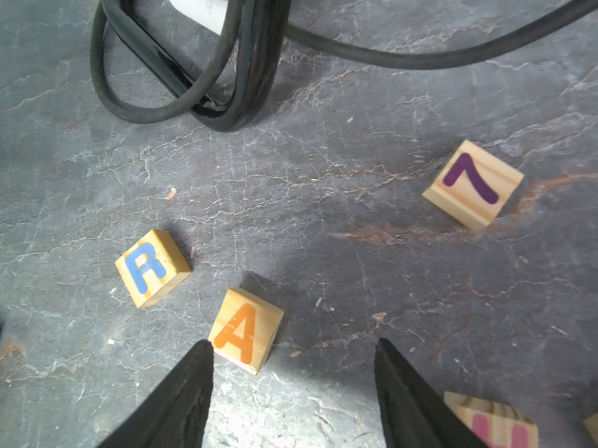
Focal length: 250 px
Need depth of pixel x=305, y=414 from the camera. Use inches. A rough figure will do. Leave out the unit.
5

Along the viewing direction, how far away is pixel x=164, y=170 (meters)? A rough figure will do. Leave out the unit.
0.17

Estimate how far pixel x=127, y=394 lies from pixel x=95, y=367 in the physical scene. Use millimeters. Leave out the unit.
27

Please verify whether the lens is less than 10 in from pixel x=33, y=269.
Yes

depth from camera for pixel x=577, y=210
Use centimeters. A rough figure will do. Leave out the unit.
13

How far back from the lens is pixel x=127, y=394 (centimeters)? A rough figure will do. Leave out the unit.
15

